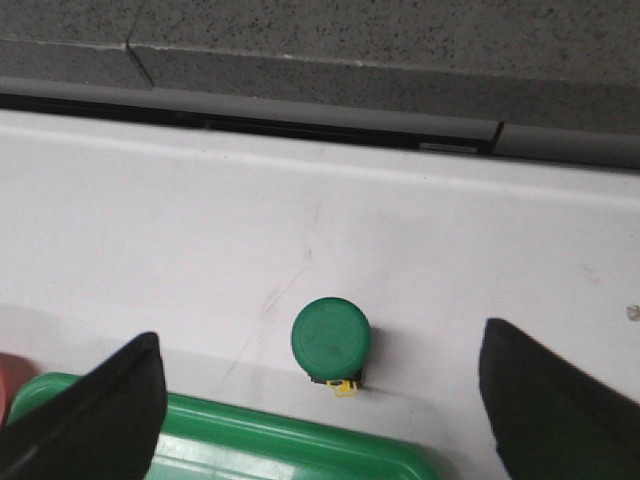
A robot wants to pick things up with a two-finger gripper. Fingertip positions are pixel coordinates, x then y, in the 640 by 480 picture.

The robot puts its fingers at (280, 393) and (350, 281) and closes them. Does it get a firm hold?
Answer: Yes

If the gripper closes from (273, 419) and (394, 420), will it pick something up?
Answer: No

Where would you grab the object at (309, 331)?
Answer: [[281, 372], [387, 321]]

